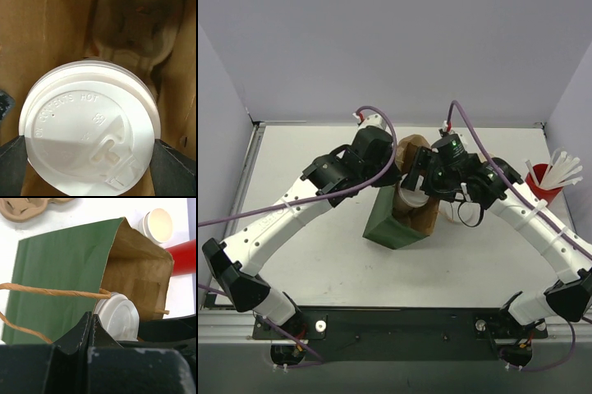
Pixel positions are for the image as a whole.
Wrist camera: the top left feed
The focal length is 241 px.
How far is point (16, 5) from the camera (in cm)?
13.0
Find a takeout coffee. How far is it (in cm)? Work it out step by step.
Position in the image: (82, 131)
Edge pixels: (64, 192), (113, 63)
Size in the image = sqrt((113 - 64)^2 + (192 - 63)^2) = 138 px
Real size ≈ 8.6 cm
Distance = focal length * real size / size in the image = 241 * 8.6 / 138 = 15.0 cm
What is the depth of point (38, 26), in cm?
15.9
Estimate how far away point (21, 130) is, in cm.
14.2
